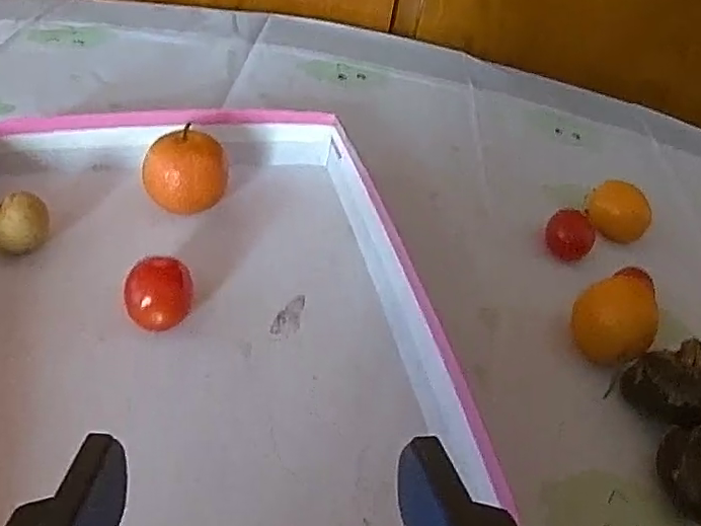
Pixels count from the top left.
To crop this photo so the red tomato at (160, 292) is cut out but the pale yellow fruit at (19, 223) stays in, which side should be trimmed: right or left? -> right
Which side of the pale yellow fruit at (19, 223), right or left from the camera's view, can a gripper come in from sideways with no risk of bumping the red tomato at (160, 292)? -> left
